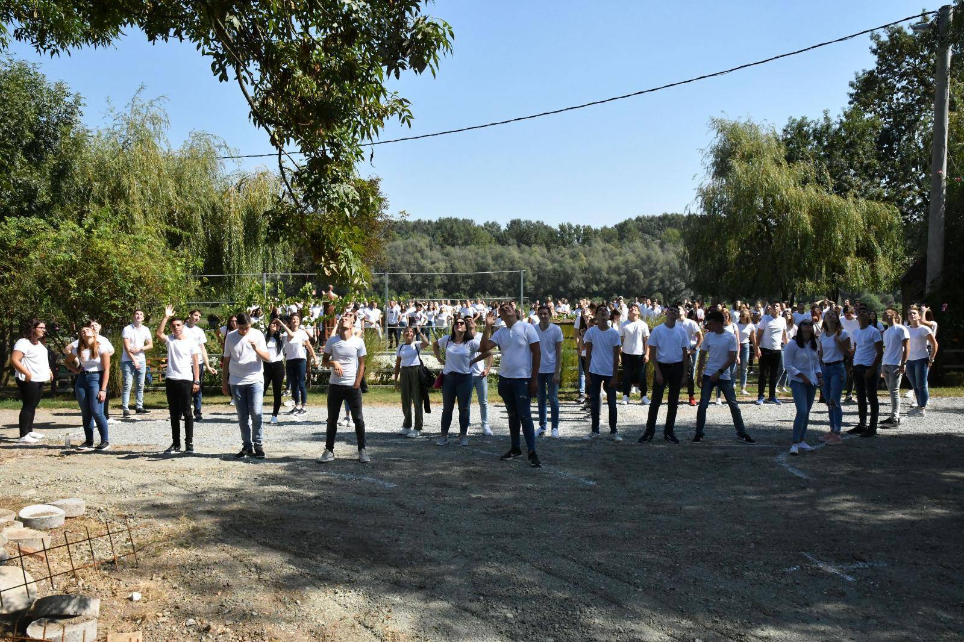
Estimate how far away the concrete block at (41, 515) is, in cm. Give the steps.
Edges: (18, 515), (65, 515)
Actual size ≈ 40.0 cm
Apparent size = 65 - 18 = 47 px
Focal length ≈ 780 px
Depth = focal length * actual size / apparent size = 780 * 40.0 / 47 = 663.8 cm
